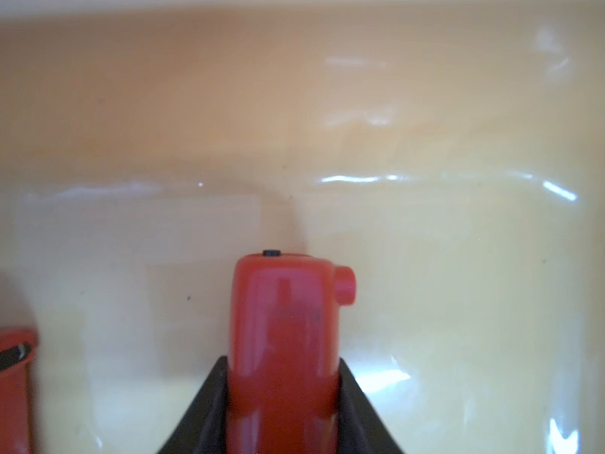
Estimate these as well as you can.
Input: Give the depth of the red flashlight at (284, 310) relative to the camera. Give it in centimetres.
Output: 7.4 cm
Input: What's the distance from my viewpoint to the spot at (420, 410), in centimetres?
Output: 12.2 cm
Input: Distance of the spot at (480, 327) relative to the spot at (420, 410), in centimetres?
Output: 4.5 cm
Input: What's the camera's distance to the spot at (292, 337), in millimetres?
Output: 73 mm
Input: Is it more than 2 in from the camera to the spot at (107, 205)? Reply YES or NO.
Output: YES
